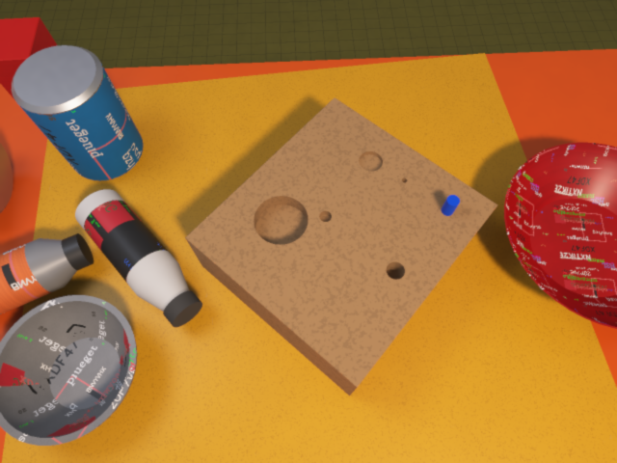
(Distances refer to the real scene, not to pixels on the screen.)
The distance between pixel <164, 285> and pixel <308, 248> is 4.9 inches.
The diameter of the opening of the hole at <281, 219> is 1.7 inches.
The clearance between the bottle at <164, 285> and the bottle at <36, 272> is 0.2 inches.
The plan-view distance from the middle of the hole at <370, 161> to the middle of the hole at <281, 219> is 3.7 inches.
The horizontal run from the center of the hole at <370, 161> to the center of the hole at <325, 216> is 2.6 inches.
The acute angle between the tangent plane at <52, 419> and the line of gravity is 34°.
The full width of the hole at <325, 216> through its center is 0.4 inches.
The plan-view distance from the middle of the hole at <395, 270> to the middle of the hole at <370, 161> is 4.0 inches.
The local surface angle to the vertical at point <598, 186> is 48°.
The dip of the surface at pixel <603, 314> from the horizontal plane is 45°.
